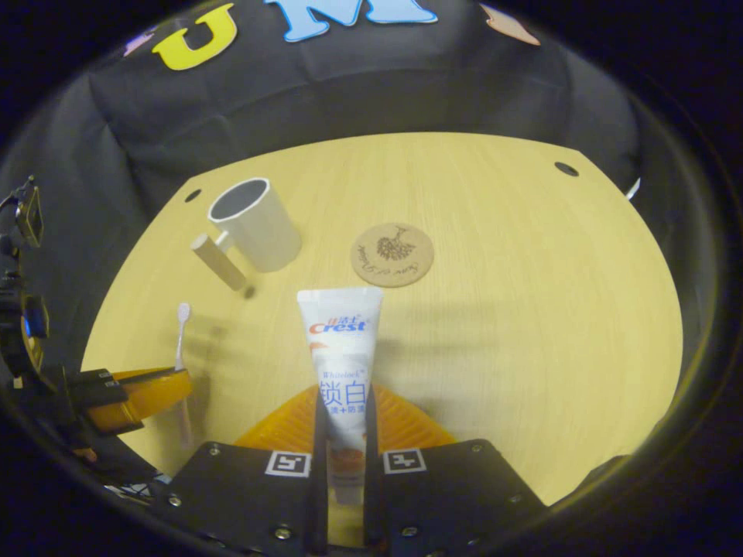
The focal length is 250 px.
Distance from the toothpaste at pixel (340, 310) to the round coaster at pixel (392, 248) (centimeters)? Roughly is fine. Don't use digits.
sixteen centimetres
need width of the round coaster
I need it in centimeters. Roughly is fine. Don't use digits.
nine centimetres
